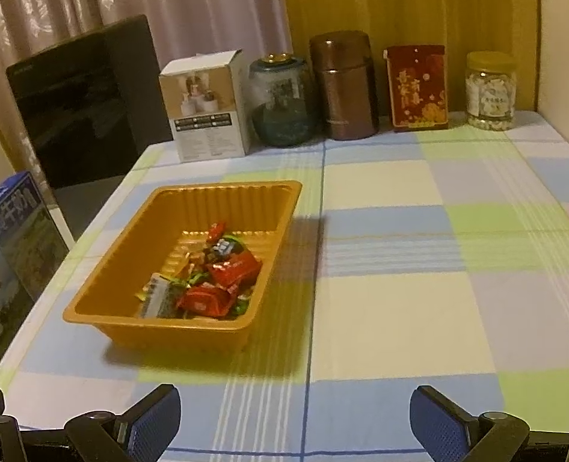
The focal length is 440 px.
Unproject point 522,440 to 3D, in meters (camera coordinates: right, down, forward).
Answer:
(0.047, 0.040, 0.072)

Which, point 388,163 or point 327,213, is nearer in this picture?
point 327,213

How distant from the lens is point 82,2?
4.881 ft

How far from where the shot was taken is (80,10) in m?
1.501

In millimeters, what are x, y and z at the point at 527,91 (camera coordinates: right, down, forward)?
(503, -307, 817)

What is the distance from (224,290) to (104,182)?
0.771 meters

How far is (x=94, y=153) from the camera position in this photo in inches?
41.87

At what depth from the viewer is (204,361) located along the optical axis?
42.8cm

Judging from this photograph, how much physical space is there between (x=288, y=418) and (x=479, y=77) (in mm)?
684

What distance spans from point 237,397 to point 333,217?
300 millimetres

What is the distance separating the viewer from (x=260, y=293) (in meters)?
0.405

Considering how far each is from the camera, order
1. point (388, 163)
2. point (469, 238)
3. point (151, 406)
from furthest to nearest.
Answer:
point (388, 163), point (469, 238), point (151, 406)

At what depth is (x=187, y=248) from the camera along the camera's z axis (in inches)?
23.68

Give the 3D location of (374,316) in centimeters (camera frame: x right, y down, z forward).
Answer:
(9.1, 8.5, 44.3)

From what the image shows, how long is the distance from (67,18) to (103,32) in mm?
900

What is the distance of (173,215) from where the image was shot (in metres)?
0.624

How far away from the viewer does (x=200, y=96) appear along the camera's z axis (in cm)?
76.7

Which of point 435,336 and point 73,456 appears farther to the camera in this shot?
point 435,336

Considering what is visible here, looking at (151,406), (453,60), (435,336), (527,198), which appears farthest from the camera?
(453,60)

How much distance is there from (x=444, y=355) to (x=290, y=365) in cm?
14.5

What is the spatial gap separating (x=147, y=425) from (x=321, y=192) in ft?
1.944

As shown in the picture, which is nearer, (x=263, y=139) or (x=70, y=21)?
(x=263, y=139)

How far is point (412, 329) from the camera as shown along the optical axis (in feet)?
1.375
